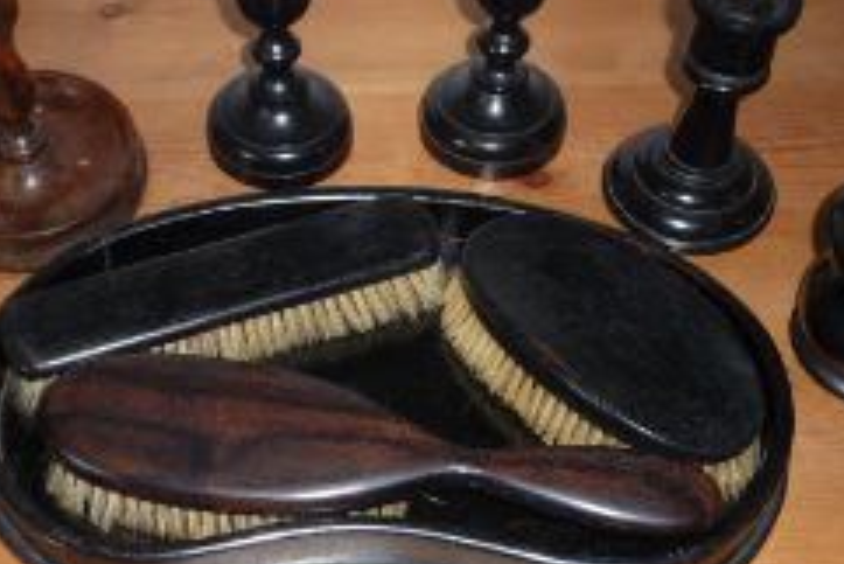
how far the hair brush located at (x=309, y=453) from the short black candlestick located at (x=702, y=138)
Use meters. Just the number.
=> 0.211
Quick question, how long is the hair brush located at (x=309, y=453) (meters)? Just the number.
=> 0.225
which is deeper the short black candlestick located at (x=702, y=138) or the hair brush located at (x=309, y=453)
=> short black candlestick
